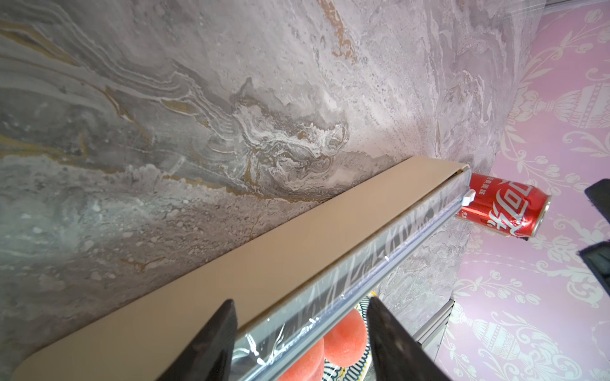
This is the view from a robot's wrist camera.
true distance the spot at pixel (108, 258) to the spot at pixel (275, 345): 9.7 cm
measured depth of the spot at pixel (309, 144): 16.9 cm
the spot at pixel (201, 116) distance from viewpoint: 12.0 cm
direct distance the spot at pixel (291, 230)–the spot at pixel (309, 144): 6.5 cm
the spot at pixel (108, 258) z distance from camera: 11.1 cm
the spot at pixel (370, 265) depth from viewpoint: 14.9 cm
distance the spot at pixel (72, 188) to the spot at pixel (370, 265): 16.8 cm
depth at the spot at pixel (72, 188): 9.7 cm
